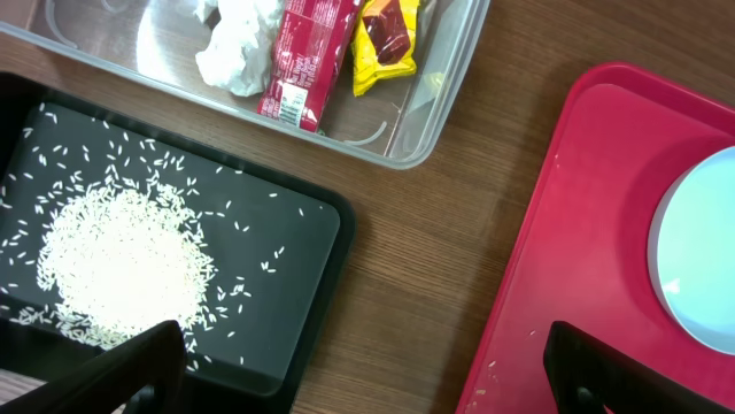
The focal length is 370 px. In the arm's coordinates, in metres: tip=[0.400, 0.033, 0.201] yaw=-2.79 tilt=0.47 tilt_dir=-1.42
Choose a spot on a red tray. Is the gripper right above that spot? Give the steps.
Red tray: pixel (639, 128)
Going straight down, the gripper lands at: (341, 250)
Error right in the picture ≈ 0.263 m
Error up in the picture ≈ 0.106 m
Picture right, in the arm's axes = (cos(yaw), sin(yaw)) = (cos(-2.79), sin(-2.79)) = (-0.939, -0.344)
Picture up, in the arm's axes = (-sin(yaw), cos(yaw)) = (0.344, -0.939)
Move = error right · picture right + error up · picture up = 0.263 · (-0.939, -0.344) + 0.106 · (0.344, -0.939) = (-0.210, -0.190) m
Goal = tip + move = (0.400, 0.033) + (-0.210, -0.190) = (0.190, -0.157) m
Length of the move = √((-0.210)² + (-0.190)²) = 0.283 m
Lined up (within 0.02 m)? 0.283 ≥ 0.02, so no
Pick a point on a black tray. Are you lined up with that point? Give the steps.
Black tray: pixel (231, 386)
Going straight down, the gripper lands at: (341, 250)
Error right in the picture ≈ -0.087 m
Error up in the picture ≈ -0.109 m
Picture right, in the arm's axes = (cos(yaw), sin(yaw)) = (cos(-2.79), sin(-2.79)) = (-0.939, -0.344)
Picture up, in the arm's axes = (-sin(yaw), cos(yaw)) = (0.344, -0.939)
Move = error right · picture right + error up · picture up = -0.087 · (-0.939, -0.344) + (-0.109) · (0.344, -0.939) = (0.044, 0.132) m
Goal = tip + move = (0.400, 0.033) + (0.044, 0.132) = (0.444, 0.165) m
Length of the move = √(0.044² + 0.132²) = 0.139 m
Lined up (within 0.02 m)? 0.139 ≥ 0.02, so no
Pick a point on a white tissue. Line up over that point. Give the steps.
White tissue: pixel (233, 62)
Going straight down, the gripper lands at: (341, 250)
Error right in the picture ≈ -0.073 m
Error up in the picture ≈ 0.127 m
Picture right, in the arm's axes = (cos(yaw), sin(yaw)) = (cos(-2.79), sin(-2.79)) = (-0.939, -0.344)
Picture up, in the arm's axes = (-sin(yaw), cos(yaw)) = (0.344, -0.939)
Move = error right · picture right + error up · picture up = -0.073 · (-0.939, -0.344) + 0.127 · (0.344, -0.939) = (0.112, -0.094) m
Goal = tip + move = (0.400, 0.033) + (0.112, -0.094) = (0.512, -0.061) m
Length of the move = √(0.112² + (-0.094)²) = 0.146 m
Lined up already (within 0.02 m)? 0.146 ≥ 0.02, so no
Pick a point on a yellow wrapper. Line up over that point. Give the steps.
Yellow wrapper: pixel (384, 44)
Going straight down, the gripper lands at: (341, 250)
Error right in the picture ≈ 0.028 m
Error up in the picture ≈ 0.151 m
Picture right, in the arm's axes = (cos(yaw), sin(yaw)) = (cos(-2.79), sin(-2.79)) = (-0.939, -0.344)
Picture up, in the arm's axes = (-sin(yaw), cos(yaw)) = (0.344, -0.939)
Move = error right · picture right + error up · picture up = 0.028 · (-0.939, -0.344) + 0.151 · (0.344, -0.939) = (0.026, -0.151) m
Goal = tip + move = (0.400, 0.033) + (0.026, -0.151) = (0.426, -0.118) m
Length of the move = √(0.026² + (-0.151)²) = 0.153 m
Lined up already (within 0.02 m)? 0.153 ≥ 0.02, so no
